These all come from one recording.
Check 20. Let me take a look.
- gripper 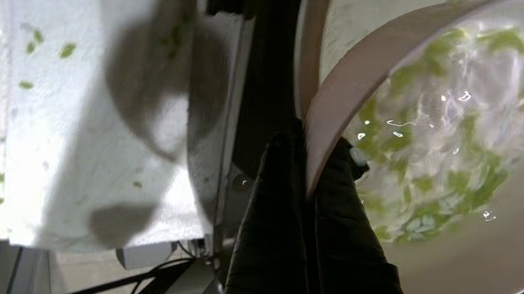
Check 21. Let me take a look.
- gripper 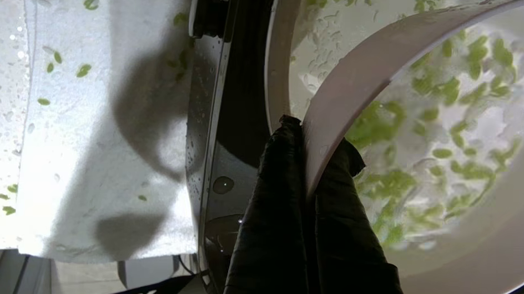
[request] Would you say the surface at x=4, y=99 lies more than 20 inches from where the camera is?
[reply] No.
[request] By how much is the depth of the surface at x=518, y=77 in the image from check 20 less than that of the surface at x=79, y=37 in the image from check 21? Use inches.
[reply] 5.7 inches.
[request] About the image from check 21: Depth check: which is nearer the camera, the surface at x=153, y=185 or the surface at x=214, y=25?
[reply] The surface at x=214, y=25.
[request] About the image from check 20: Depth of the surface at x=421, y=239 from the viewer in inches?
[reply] 6.6 inches.
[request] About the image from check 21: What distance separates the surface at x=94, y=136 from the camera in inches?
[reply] 12.9 inches.
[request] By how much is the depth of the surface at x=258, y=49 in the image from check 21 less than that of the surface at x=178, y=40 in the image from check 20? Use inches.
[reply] 5.7 inches.
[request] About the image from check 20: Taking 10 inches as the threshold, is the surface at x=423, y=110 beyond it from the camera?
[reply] No.
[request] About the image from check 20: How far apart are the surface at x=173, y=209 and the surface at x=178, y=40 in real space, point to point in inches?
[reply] 6.8 inches.
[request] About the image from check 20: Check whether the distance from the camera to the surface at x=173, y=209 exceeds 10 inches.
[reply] Yes.
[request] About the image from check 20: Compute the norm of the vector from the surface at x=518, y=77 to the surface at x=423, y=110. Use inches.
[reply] 1.5 inches.
